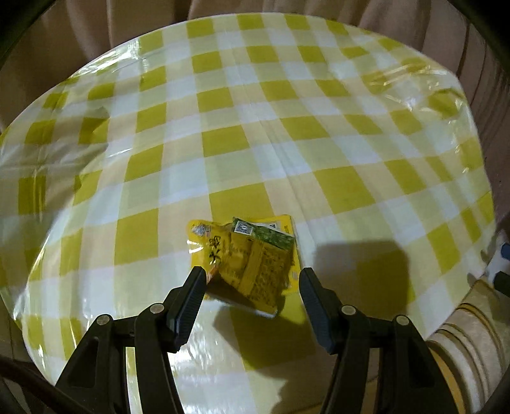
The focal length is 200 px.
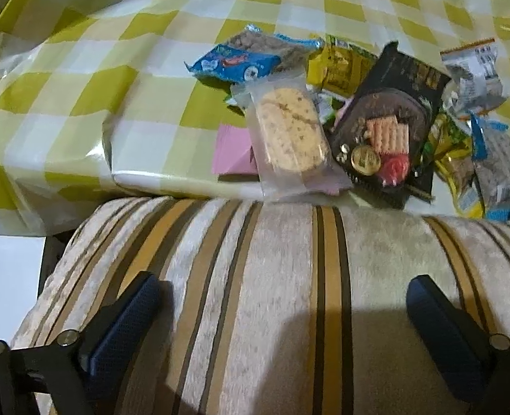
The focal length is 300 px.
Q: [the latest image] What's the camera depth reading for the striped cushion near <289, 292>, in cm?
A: 11.3 cm.
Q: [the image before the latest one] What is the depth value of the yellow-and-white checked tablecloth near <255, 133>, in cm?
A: 23.8 cm.
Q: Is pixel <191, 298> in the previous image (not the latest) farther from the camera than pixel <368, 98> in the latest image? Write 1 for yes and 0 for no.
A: 0
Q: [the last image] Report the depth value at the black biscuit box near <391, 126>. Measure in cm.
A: 17.6 cm.
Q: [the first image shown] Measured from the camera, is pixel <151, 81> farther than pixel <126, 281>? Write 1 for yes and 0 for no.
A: 1
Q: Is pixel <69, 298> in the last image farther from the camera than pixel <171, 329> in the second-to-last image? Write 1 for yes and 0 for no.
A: 1
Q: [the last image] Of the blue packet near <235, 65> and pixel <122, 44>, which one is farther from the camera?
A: Pixel <122, 44>.
